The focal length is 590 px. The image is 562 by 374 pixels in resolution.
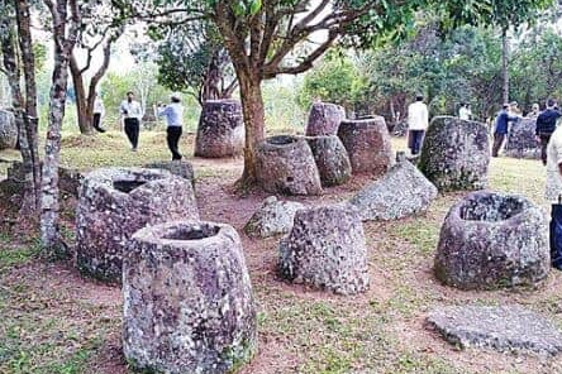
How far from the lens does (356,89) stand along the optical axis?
892 inches

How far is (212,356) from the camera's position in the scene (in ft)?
12.3

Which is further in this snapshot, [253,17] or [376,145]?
[376,145]

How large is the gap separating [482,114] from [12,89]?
65.3ft

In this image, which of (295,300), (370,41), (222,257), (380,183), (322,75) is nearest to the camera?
(222,257)

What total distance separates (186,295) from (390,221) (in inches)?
172

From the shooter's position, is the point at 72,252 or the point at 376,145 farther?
the point at 376,145

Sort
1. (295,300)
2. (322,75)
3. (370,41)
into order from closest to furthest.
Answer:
1. (295,300)
2. (370,41)
3. (322,75)

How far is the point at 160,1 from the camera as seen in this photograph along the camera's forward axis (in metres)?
6.12

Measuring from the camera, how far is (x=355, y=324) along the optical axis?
4.76 meters

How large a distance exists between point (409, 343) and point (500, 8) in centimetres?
498

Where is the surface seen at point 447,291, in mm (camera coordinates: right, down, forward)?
(1556, 976, 5554)

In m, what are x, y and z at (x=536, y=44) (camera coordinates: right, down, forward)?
(9.66, -5.40, 22.53)

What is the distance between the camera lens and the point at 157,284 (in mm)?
3694

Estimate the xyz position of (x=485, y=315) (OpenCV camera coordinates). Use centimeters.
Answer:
(168, 105, 487)

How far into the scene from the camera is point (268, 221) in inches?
280

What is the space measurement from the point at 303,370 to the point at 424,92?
18.9 m

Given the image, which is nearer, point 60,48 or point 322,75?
point 60,48

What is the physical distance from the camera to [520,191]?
9.49m

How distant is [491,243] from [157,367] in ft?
10.7

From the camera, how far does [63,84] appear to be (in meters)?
5.71

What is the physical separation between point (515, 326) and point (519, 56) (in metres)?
20.3

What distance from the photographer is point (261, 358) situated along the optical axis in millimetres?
4124
